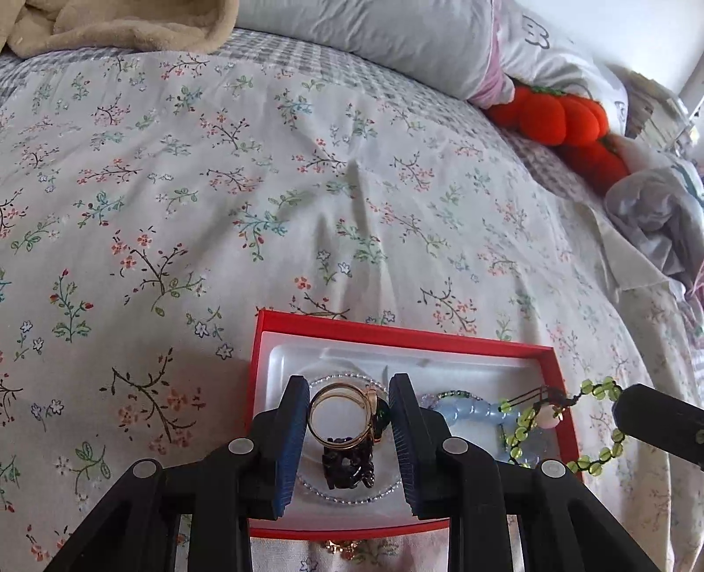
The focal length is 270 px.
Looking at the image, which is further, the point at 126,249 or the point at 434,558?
the point at 126,249

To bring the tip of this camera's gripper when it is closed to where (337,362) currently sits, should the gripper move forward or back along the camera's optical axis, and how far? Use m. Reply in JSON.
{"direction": "forward", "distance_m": 0.021}

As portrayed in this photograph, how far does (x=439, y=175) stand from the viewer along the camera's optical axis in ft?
1.213

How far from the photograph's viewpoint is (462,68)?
500 millimetres

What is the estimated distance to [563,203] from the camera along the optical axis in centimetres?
45.5

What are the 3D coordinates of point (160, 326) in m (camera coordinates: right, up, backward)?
(-0.108, -0.017, -0.157)

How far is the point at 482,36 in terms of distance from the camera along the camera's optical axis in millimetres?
447

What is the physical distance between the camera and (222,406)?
153 mm

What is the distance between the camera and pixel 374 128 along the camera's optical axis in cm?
34.6

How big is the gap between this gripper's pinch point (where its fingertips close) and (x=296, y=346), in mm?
32

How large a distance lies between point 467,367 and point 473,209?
27.0cm

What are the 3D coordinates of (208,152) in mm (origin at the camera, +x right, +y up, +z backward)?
(-143, 142, -276)

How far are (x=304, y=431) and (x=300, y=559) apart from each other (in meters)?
0.095

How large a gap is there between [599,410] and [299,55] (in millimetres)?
618

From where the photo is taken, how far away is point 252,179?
26.6 cm

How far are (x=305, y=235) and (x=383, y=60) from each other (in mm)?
537

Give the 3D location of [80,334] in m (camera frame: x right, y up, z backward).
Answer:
(-0.157, -0.022, -0.136)

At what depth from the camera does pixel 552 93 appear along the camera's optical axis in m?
0.572

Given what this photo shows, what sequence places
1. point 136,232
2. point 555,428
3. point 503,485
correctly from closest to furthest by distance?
point 503,485, point 555,428, point 136,232

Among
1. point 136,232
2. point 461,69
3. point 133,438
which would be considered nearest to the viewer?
point 133,438

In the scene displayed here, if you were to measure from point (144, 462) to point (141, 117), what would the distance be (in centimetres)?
37.9

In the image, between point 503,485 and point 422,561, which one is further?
point 422,561

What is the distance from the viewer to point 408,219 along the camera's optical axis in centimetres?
29.3

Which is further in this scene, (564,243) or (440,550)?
(564,243)

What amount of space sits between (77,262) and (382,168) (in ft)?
1.035

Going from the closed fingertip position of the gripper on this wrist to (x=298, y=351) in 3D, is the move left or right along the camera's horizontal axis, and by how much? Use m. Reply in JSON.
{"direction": "left", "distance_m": 0.025}

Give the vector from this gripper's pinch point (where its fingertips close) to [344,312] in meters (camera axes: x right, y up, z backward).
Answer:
(-0.006, 0.024, -0.081)
